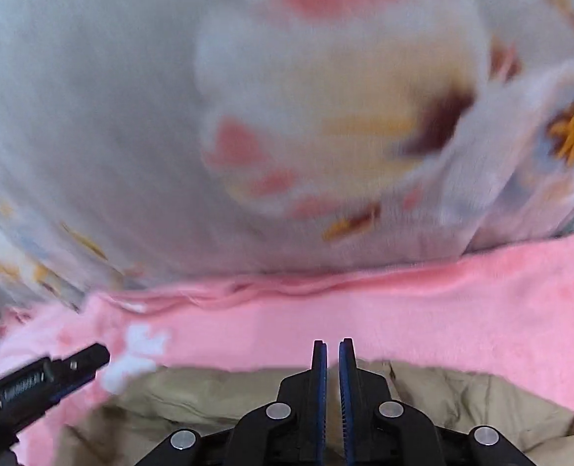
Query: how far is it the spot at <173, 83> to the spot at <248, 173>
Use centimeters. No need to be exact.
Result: about 8 cm
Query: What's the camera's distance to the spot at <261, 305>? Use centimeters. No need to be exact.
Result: about 32 cm
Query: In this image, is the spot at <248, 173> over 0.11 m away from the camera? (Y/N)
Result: Y
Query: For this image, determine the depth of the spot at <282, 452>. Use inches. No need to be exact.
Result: about 2 in
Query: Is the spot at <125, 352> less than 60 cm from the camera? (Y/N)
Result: Y
